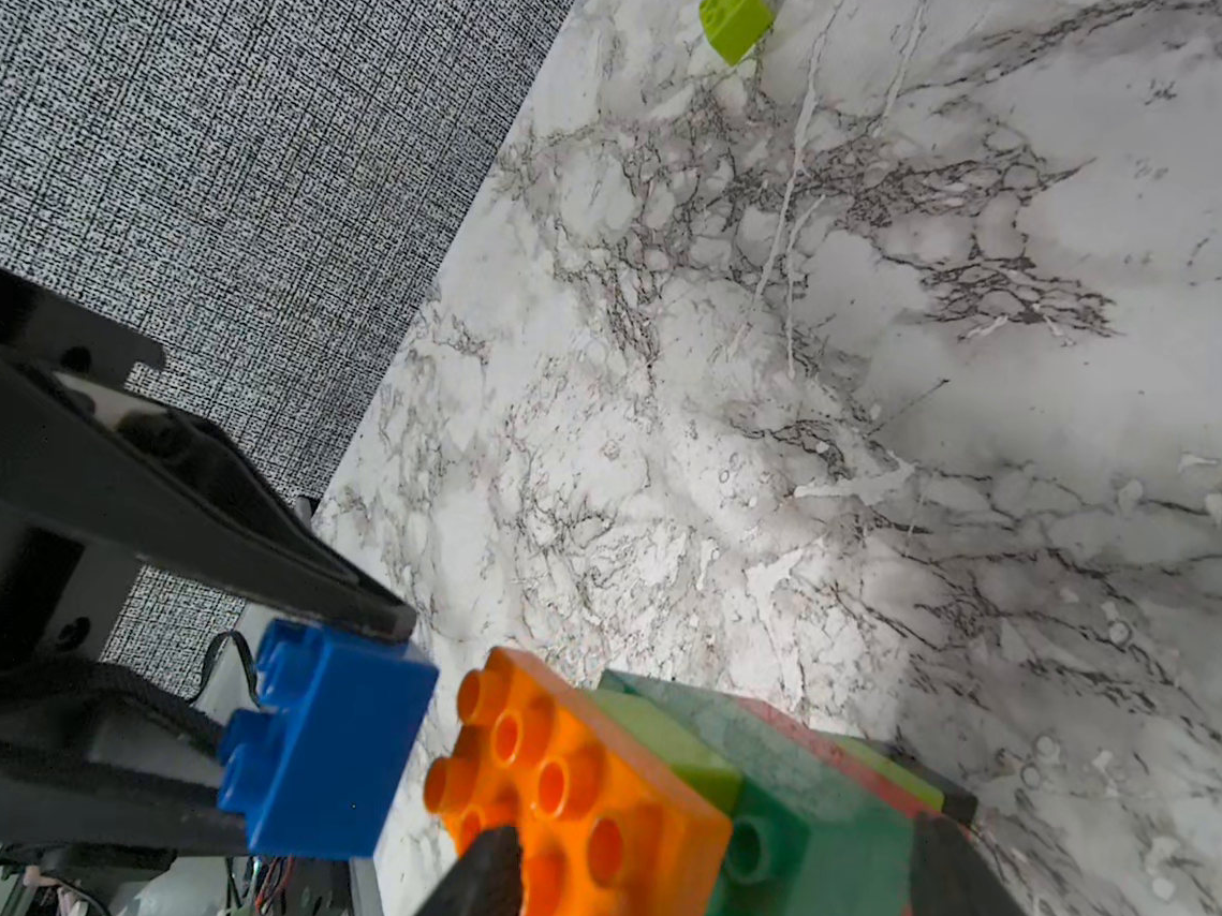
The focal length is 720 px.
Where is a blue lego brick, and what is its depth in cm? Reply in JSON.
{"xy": [315, 754], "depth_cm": 11.7}
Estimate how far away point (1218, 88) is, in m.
0.207
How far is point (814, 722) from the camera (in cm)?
23.5
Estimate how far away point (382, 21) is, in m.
0.622
